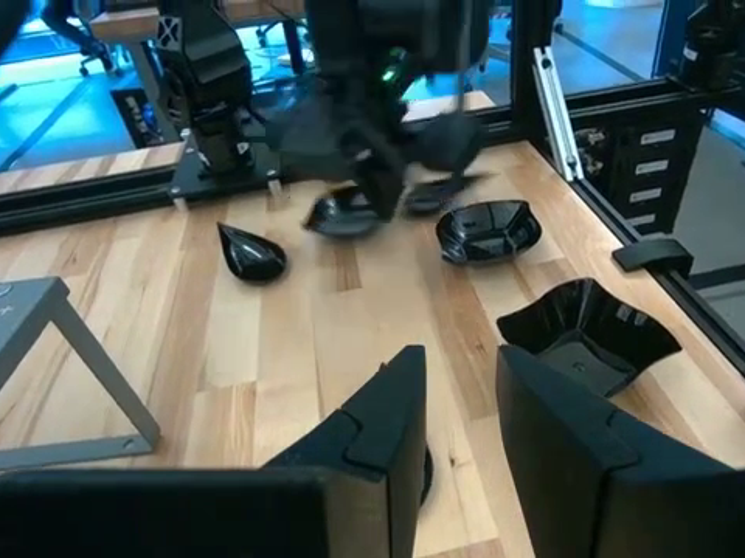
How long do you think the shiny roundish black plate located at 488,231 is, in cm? 8.9 centimetres
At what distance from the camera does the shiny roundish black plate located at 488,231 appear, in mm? 438 millimetres
